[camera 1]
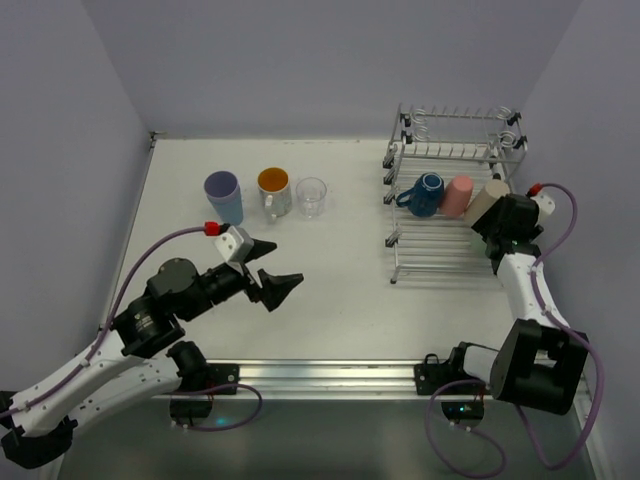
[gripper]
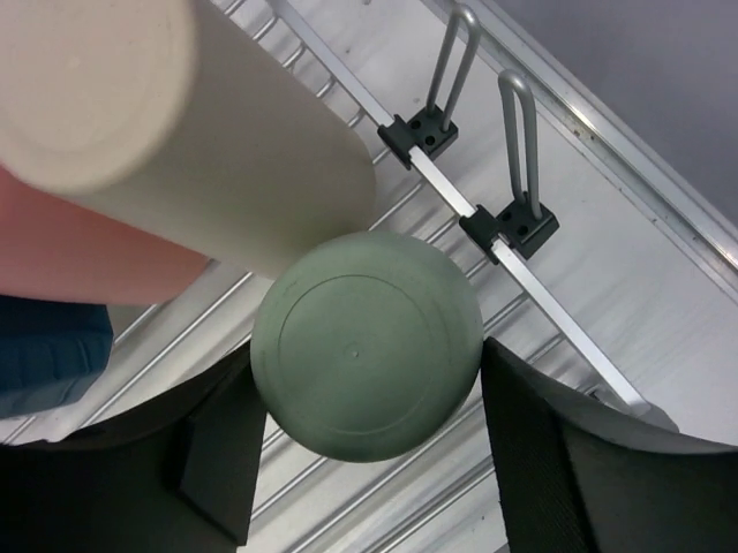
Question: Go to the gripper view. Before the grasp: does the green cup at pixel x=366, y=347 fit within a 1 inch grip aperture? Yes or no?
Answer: No.

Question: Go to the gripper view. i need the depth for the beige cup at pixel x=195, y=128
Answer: Approx. 4.2 inches.

